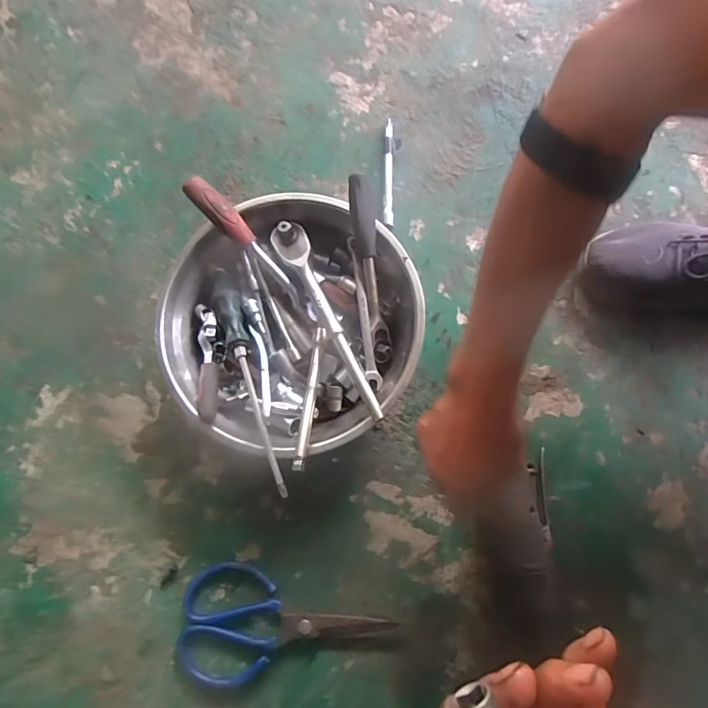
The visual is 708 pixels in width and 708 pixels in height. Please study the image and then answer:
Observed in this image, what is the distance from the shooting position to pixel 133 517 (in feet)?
1.697

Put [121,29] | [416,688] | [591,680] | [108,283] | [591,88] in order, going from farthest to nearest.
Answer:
[121,29] > [108,283] > [416,688] > [591,88] > [591,680]

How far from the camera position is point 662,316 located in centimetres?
52.9

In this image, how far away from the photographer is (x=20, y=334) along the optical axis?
0.566m

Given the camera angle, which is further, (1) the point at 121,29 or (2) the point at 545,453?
(1) the point at 121,29

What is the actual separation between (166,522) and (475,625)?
13.64 inches

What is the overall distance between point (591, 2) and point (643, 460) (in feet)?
2.006

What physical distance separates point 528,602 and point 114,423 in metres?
0.493

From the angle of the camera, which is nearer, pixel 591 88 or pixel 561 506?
pixel 591 88

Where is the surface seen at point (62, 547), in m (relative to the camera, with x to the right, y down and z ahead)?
(-0.317, 0.211, 0.514)

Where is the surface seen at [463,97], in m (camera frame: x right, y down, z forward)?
(0.145, -0.340, 0.608)

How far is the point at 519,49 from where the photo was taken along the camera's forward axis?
0.614m

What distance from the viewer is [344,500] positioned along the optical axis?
508 mm

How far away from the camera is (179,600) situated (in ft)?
1.631

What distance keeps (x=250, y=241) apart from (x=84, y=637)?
1.473ft

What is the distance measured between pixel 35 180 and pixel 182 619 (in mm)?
560

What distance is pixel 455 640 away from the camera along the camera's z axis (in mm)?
482

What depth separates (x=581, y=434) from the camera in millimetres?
509

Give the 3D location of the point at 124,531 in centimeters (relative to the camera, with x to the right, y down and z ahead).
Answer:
(-25.1, 19.4, 51.4)

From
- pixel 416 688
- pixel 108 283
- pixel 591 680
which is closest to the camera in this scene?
pixel 591 680

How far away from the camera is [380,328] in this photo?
494 mm

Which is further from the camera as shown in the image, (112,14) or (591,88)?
(112,14)

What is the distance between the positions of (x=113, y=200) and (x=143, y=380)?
240 millimetres
